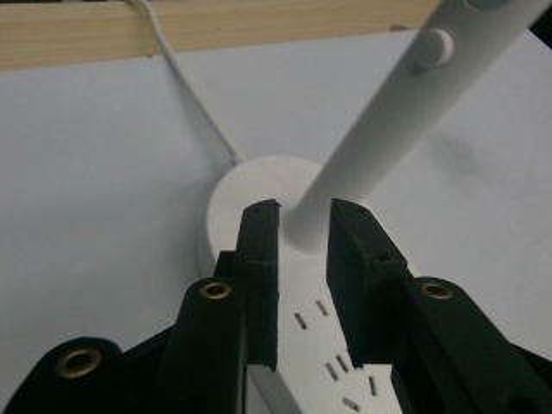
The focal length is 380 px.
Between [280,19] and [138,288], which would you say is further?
[280,19]

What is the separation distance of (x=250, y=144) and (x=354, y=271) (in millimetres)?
184

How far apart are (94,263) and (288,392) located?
10.9 centimetres

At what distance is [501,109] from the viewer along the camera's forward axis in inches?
15.87

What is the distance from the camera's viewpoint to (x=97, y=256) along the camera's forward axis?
182 millimetres

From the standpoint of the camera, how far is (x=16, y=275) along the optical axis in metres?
0.17

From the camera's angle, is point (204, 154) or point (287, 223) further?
point (204, 154)

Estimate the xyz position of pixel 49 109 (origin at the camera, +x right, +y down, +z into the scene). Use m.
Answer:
(-0.132, -0.057, 0.215)

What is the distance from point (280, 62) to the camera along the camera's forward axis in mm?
314

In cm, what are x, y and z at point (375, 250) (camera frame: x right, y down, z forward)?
(2.1, 0.9, 8.0)

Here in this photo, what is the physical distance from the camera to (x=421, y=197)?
0.29 m

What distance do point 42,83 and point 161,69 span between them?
0.08 metres

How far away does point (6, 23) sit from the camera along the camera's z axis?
0.26 metres

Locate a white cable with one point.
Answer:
(188,92)

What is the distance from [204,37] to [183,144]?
14.1 centimetres

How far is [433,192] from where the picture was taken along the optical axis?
0.29 meters

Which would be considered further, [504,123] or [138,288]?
[504,123]

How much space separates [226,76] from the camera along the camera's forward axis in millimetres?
282
